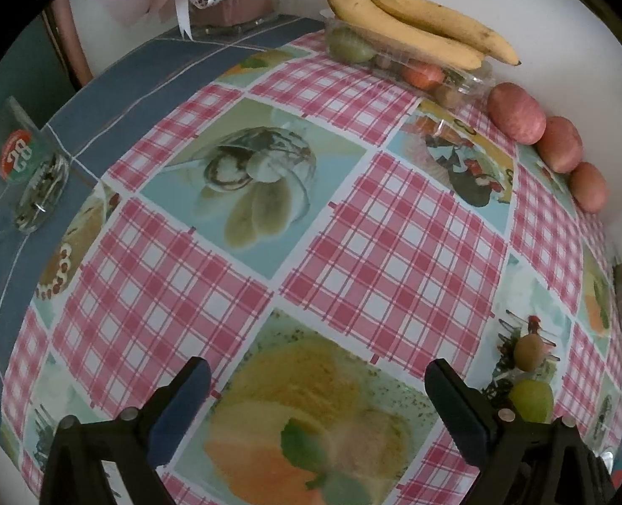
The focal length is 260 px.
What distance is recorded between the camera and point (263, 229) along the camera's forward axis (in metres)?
0.14

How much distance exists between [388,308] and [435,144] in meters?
0.14

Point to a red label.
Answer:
(17,164)

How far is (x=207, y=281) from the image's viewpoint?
0.426 feet

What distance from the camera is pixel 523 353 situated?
0.381ft

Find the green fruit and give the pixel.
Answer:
(531, 399)

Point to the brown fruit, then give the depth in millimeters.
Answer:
[529, 351], 113 millimeters

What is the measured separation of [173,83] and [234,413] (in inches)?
11.49

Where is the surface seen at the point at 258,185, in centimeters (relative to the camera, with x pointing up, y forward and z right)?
(4.2, 15.4, -3.2)

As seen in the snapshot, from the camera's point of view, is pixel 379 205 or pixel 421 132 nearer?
pixel 379 205

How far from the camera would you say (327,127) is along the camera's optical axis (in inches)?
6.95

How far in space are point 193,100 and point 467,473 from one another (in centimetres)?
35.8

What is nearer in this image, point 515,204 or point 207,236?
point 207,236

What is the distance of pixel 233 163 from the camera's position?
0.16 metres

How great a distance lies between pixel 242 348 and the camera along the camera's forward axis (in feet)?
0.39

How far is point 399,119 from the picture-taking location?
18.8 centimetres

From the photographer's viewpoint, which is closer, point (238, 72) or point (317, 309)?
point (317, 309)

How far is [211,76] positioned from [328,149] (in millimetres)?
157

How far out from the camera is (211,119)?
6.84 inches

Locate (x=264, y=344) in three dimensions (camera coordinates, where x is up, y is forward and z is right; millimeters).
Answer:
(-45, 121, -23)

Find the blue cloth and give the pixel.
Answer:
(142, 88)
